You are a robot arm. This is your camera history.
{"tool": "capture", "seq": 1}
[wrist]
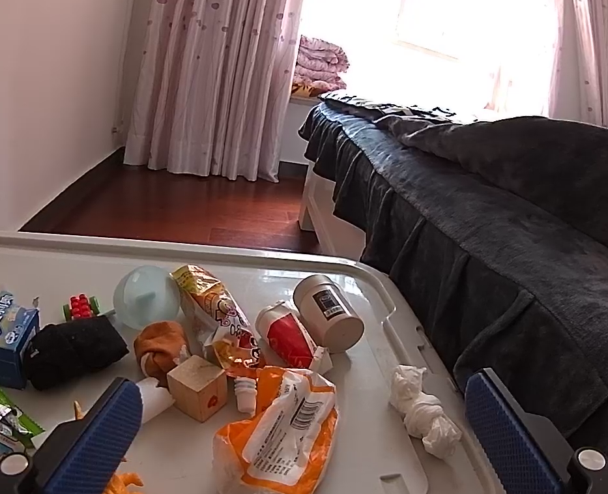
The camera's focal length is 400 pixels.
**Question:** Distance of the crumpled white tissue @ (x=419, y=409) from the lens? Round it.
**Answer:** 0.30 meters.

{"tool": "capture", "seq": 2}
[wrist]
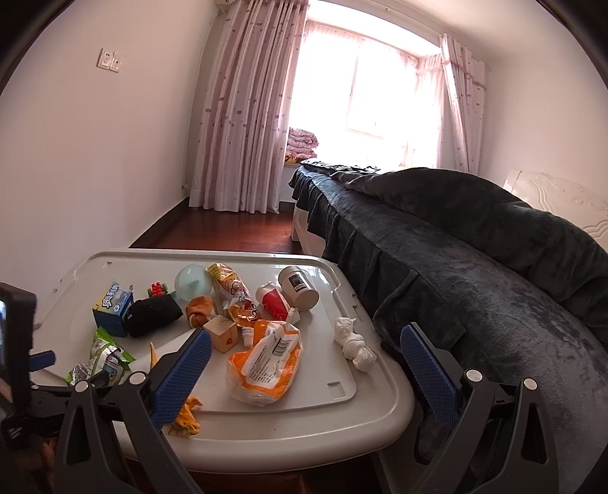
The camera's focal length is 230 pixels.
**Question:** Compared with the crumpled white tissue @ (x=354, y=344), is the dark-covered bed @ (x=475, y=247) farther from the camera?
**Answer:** Yes.

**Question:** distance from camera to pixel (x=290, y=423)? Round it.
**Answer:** 0.21 meters.

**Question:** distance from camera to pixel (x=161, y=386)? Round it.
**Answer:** 0.06 meters.

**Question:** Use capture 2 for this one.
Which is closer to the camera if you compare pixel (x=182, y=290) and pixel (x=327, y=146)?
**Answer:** Pixel (x=182, y=290).

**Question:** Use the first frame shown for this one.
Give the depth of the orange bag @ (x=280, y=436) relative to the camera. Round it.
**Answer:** 0.25 meters.

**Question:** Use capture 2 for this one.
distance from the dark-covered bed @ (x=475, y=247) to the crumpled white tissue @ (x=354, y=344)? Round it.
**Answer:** 0.32 meters.

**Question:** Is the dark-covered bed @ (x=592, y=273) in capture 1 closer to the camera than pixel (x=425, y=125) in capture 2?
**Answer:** Yes.

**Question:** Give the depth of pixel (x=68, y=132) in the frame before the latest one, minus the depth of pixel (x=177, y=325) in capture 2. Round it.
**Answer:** 0.96 meters.

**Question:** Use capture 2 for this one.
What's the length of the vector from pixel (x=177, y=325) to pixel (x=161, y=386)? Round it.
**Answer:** 0.30 meters.

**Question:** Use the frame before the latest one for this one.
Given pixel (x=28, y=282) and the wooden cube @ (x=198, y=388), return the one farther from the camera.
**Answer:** Pixel (x=28, y=282).

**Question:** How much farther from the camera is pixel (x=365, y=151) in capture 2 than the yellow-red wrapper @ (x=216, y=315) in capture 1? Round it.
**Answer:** 1.96 meters.

